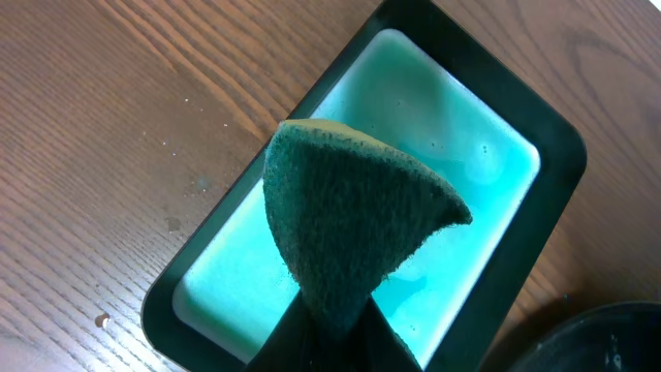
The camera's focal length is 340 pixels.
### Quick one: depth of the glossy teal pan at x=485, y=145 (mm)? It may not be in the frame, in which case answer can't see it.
265 millimetres

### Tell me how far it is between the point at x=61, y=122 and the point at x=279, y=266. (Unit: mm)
164 millimetres

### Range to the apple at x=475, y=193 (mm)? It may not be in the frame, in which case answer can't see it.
can't see it

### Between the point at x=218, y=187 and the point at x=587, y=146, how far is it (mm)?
309 millimetres

